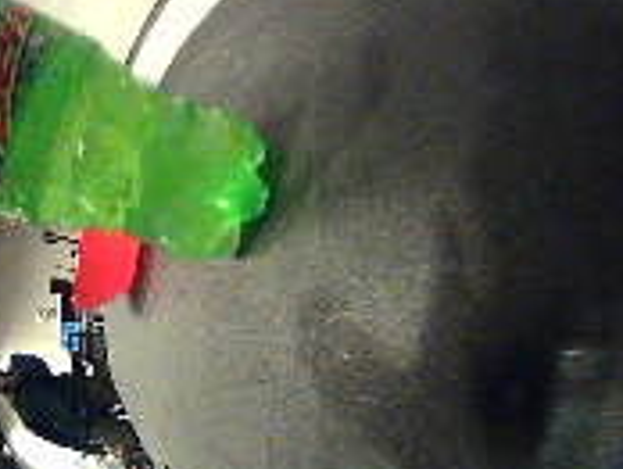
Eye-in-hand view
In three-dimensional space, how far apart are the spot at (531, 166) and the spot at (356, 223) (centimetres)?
6.4
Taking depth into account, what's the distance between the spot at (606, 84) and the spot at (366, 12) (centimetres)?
13.7
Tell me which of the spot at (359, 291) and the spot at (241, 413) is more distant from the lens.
spot at (241, 413)
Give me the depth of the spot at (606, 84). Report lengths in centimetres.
4.2
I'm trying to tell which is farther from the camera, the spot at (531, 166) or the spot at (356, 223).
spot at (356, 223)
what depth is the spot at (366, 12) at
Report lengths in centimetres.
12.9
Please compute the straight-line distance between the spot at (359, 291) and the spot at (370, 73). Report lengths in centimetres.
9.8
